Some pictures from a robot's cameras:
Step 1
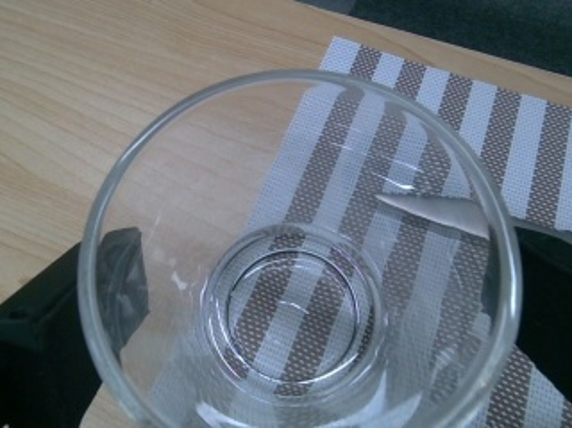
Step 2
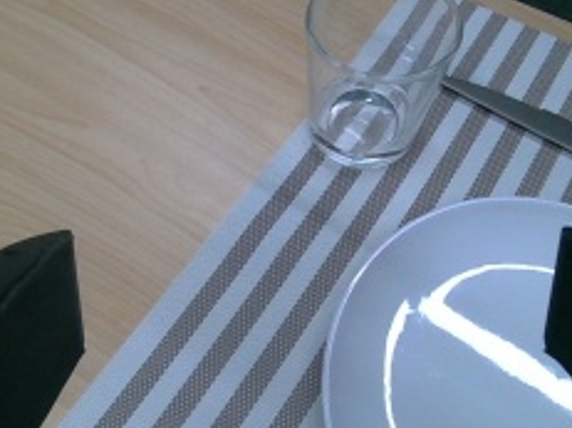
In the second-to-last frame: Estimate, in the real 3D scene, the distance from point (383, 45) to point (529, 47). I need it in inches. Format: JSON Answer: {"answer_in": 45.4}
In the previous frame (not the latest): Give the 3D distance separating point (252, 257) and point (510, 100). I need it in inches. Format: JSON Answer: {"answer_in": 5.6}
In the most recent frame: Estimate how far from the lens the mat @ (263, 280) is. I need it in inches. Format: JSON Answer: {"answer_in": 11.2}
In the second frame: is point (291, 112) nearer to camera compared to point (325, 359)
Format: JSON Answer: {"answer": false}
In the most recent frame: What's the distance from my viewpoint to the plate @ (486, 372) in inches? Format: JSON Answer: {"answer_in": 10.3}
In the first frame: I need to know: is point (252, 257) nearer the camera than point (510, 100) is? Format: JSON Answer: {"answer": true}
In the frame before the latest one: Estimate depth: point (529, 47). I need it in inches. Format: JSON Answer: {"answer_in": 42.8}
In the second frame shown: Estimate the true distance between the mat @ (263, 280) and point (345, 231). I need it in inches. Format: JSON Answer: {"answer_in": 2.1}
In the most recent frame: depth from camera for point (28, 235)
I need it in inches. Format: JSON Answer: {"answer_in": 11.6}
